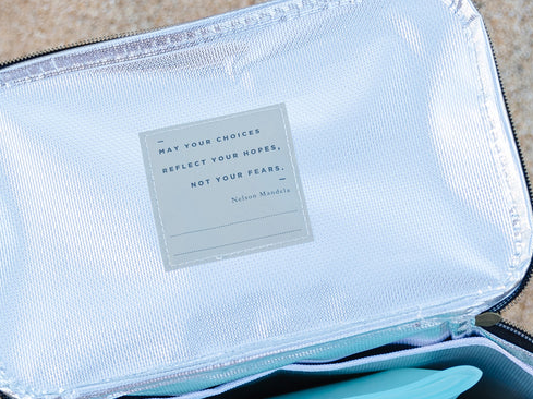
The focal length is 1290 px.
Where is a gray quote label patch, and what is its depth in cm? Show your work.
Pixel: (225, 186)
Endpoints: (153, 203), (295, 171)
Size in pixels = √((295 − 153)² + (203 − 171)²) = 146 px
Actual size ≈ 6.0 cm
Depth = focal length × actual size ÷ size in pixels = 1290 × 6.0 ÷ 146 = 53.0 cm
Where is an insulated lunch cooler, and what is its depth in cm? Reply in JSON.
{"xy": [268, 302], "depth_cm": 53.8}
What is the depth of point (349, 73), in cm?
54.1
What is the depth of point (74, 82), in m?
0.543
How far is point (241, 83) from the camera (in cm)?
53.9
